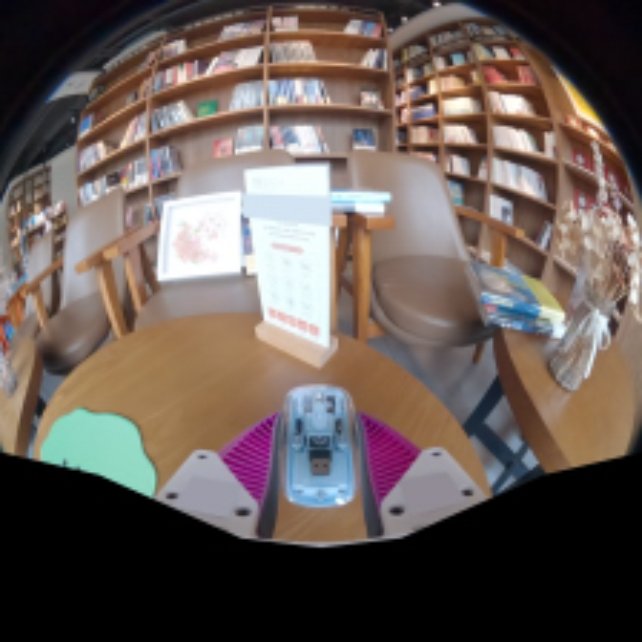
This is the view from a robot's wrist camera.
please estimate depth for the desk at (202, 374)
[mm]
~283 mm

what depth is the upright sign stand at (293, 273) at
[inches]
~10.4 in

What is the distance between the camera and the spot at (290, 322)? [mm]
~310 mm

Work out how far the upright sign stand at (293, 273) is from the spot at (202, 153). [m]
~1.948 m

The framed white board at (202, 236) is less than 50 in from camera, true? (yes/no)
Yes

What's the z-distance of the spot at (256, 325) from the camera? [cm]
~36.6 cm

